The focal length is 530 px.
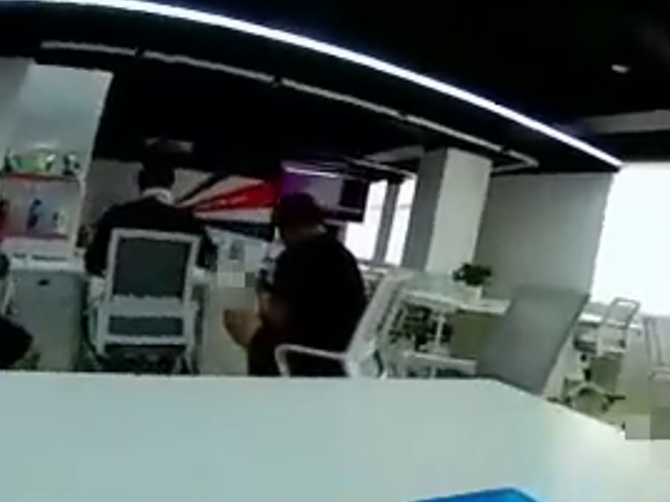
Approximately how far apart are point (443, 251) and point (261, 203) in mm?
1992

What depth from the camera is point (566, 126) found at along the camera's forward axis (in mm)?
4629

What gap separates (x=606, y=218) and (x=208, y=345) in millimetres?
4115

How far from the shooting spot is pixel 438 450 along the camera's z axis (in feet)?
2.222

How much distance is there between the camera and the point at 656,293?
428.8 cm

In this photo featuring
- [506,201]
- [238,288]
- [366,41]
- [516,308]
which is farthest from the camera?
[506,201]

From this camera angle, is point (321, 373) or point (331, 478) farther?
point (321, 373)

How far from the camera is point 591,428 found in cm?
83.8

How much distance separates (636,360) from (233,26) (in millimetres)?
4296

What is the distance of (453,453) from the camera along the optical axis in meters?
0.671

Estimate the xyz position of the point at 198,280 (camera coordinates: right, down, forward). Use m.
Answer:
(-0.678, 0.117, 2.541)

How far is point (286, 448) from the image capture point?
642 mm

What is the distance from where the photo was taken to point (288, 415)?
2.540 feet

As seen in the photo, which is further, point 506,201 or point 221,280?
point 506,201

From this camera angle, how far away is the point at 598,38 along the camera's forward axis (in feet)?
10.000

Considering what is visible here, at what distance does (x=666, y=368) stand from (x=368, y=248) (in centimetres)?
333.0

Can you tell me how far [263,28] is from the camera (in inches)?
144.76

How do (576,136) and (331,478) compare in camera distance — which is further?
(576,136)

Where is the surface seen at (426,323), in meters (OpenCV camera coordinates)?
(0.768, 0.610, 4.361)

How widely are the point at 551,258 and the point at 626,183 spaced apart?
3.713 ft

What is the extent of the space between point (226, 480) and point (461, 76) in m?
4.280

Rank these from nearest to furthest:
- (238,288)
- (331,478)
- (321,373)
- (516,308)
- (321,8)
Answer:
1. (331,478)
2. (516,308)
3. (321,373)
4. (238,288)
5. (321,8)

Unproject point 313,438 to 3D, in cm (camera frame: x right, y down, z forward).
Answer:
(-3.8, 24.8, 69.0)
